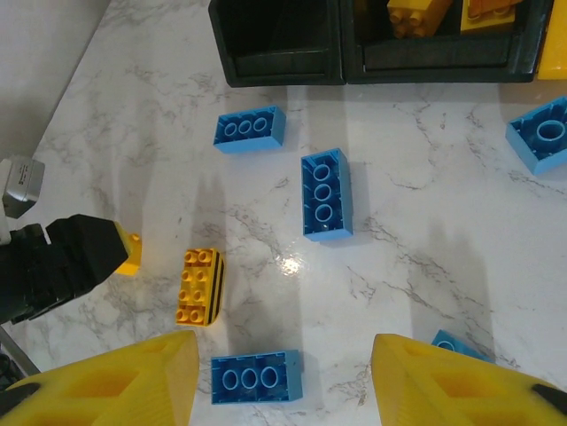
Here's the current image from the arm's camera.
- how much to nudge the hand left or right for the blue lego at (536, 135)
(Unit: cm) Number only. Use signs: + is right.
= 14.7
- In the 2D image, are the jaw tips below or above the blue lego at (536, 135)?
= below
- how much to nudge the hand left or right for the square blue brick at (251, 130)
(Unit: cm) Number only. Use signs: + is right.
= -3.2
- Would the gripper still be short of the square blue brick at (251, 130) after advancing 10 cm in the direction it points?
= yes
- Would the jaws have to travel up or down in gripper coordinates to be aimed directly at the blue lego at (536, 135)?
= up
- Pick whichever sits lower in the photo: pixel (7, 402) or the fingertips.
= pixel (7, 402)
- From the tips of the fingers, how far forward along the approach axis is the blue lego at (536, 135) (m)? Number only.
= 0.137
